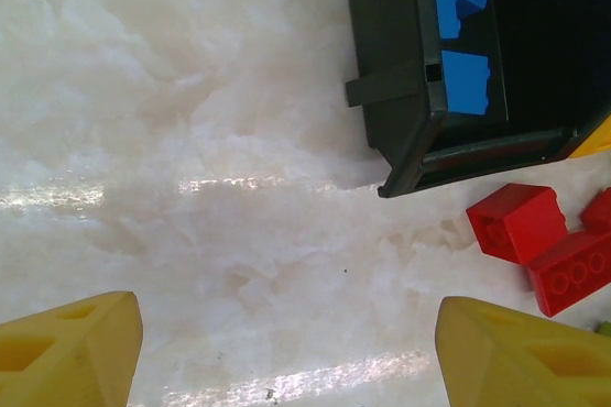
[request] In this wrist-cam shot, is the blue lego at x=467, y=73 right of the fingers? Answer yes or no.
[reply] yes
[request] How far left/right, up/down and in/out from the fingertips is the black bin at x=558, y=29, in cm? Leave out the unit. Use signs: + is right and up and forward.
[reply] 14.6, 3.3, 17.2
[request] Need depth of the red lego at x=519, y=221 from the camera. Report lengths in cm. Leave out the unit.
[reply] 24.4
